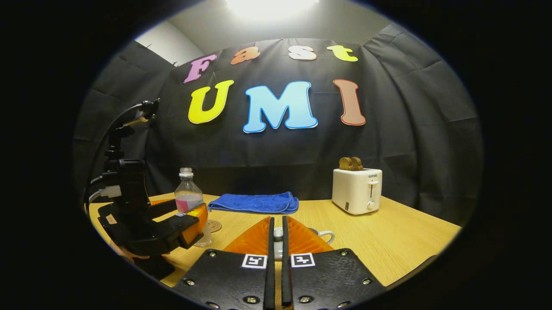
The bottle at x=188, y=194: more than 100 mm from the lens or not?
yes

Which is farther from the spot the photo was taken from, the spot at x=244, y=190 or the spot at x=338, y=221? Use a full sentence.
Comparing how far the spot at x=244, y=190 and the spot at x=338, y=221 are from the camera, the farther is the spot at x=244, y=190.

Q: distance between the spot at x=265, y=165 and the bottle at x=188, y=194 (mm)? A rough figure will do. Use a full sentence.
The actual distance between the spot at x=265, y=165 and the bottle at x=188, y=194 is close to 441 mm.

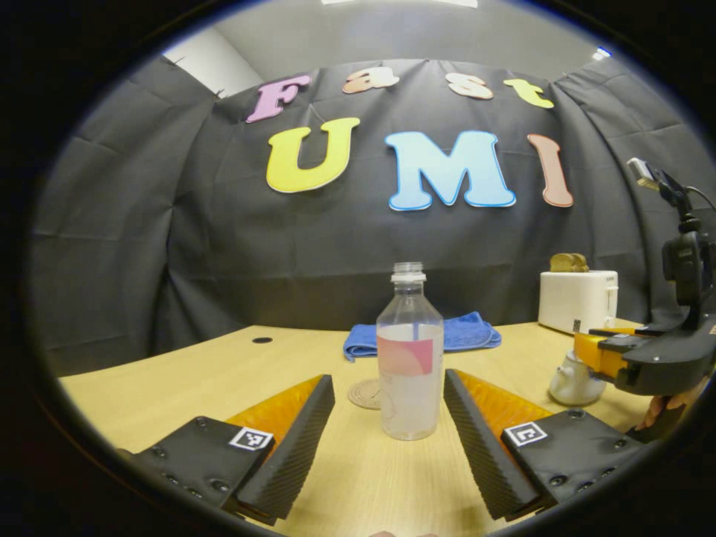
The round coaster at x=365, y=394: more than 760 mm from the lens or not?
no

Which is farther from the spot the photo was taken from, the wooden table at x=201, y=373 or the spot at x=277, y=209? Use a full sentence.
Comparing how far the wooden table at x=201, y=373 and the spot at x=277, y=209 are from the camera, the farther is the spot at x=277, y=209.

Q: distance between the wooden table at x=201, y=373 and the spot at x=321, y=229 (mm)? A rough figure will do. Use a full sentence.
The actual distance between the wooden table at x=201, y=373 and the spot at x=321, y=229 is close to 527 mm.

